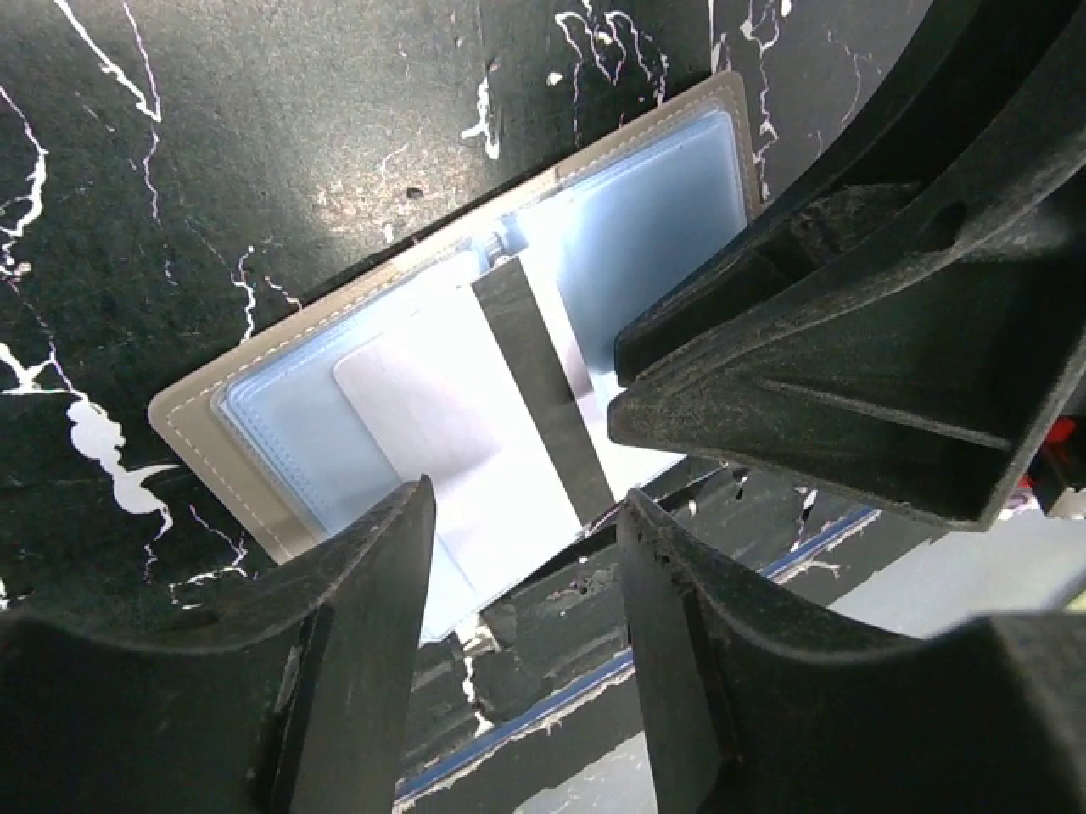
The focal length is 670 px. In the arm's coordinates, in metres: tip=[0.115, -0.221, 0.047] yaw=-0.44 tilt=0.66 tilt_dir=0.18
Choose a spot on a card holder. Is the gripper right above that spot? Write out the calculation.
Card holder: pixel (333, 407)
Where the gripper would land: (472, 447)
Gap right in the picture ≈ -0.032 m
Gap up in the picture ≈ 0.018 m
Picture right, in the arm's axes = (cos(yaw), sin(yaw)) = (cos(-0.44), sin(-0.44)) = (0.905, -0.426)
Picture up, in the arm's axes = (-sin(yaw), cos(yaw)) = (0.426, 0.905)
Move = gap right · picture right + gap up · picture up = -0.032 · (0.905, -0.426) + 0.018 · (0.426, 0.905) = (-0.021, 0.030) m
Target = tip + move = (0.115, -0.221) + (-0.021, 0.030) = (0.094, -0.191) m
Distance to move = √((-0.021)² + 0.030²) = 0.037 m
Lined up (within 0.02 m)? 0.037 ≥ 0.02, so no
